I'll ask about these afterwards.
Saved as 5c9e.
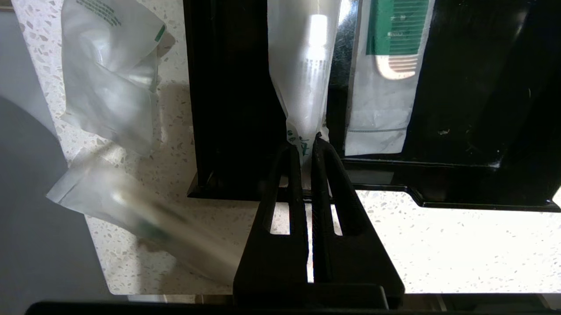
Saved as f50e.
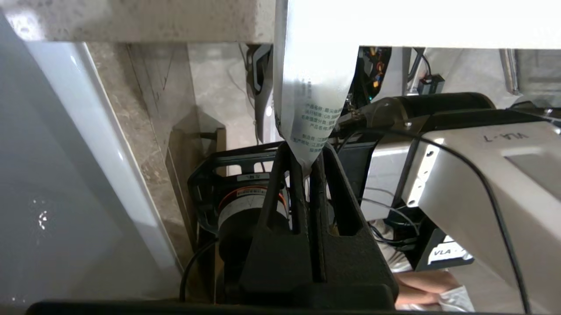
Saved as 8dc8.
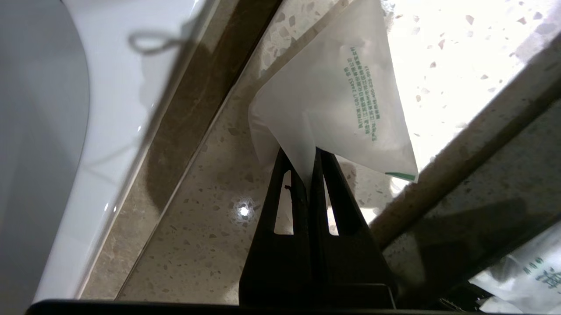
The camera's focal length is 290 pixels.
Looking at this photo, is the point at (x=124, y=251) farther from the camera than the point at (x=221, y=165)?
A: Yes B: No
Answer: A
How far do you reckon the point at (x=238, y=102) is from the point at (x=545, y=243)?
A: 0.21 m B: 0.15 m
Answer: B
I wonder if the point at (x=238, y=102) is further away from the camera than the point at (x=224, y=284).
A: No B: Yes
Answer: A
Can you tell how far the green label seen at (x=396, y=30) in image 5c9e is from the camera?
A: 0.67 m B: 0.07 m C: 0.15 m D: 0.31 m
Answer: C
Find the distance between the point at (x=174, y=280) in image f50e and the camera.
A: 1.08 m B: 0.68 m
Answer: A
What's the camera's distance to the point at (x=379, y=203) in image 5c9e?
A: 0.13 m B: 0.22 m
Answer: B
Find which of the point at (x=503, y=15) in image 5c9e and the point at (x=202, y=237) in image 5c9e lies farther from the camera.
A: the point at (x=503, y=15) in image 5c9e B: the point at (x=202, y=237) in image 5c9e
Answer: B
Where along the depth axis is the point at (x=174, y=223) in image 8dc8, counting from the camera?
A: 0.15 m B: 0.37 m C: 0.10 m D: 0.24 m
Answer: A
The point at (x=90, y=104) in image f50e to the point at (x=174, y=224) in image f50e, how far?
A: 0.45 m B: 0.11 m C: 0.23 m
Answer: A
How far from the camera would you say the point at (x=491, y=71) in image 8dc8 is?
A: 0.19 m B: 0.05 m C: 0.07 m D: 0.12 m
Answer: D
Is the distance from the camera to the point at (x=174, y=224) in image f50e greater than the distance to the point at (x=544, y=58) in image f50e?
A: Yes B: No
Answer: B
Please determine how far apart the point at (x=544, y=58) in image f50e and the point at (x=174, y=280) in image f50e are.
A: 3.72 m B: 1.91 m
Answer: B
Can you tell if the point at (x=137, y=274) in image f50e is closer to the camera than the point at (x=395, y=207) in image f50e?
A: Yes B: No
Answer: B
